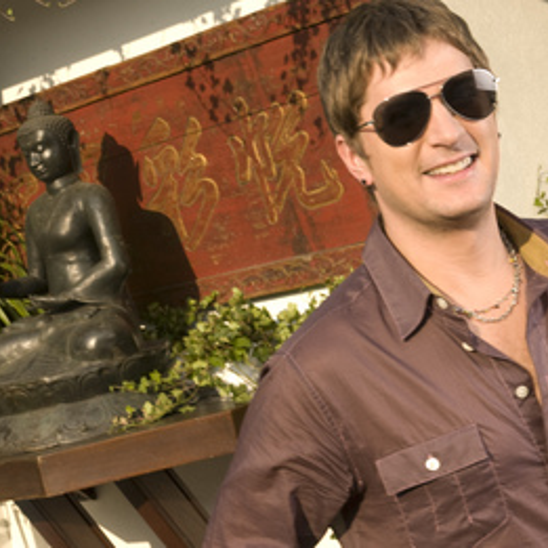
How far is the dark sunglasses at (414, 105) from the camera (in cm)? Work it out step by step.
Endpoints: (358, 129), (497, 82)
Real size: about 15.0 cm
Size in pixels = sqrt((497 - 358)^2 + (129 - 82)^2) = 147 px
Focal length: about 1740 px
Distance = focal length * real size / size in pixels = 1740 * 15.0 / 147 = 177.6 cm
